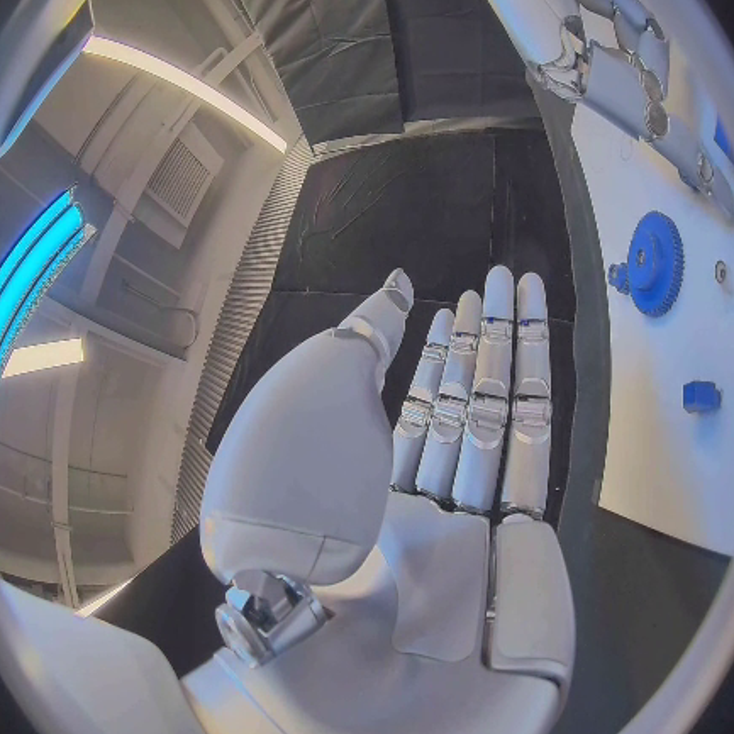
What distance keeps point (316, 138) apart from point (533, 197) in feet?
3.993

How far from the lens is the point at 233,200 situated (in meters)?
1.620

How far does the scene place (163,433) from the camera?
1.326 m

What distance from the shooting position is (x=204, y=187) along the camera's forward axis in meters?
1.525

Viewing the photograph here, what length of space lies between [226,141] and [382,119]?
68.94 inches

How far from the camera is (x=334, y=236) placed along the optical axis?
3.259ft

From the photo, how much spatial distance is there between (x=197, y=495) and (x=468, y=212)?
1.746 m

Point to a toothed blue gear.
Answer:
[656,261]

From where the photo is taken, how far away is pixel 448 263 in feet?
2.354

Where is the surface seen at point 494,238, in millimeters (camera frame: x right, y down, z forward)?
(424, -342, 656)

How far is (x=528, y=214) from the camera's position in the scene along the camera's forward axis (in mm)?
611

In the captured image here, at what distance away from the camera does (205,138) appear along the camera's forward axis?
1383 millimetres

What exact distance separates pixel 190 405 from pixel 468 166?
73.95 inches

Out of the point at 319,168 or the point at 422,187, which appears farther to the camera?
the point at 319,168

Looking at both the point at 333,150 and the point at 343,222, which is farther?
the point at 333,150

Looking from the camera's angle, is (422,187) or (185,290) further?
(185,290)

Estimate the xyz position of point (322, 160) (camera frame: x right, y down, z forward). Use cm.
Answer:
(-28.0, -104.1, 121.7)

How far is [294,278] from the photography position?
3.473 ft
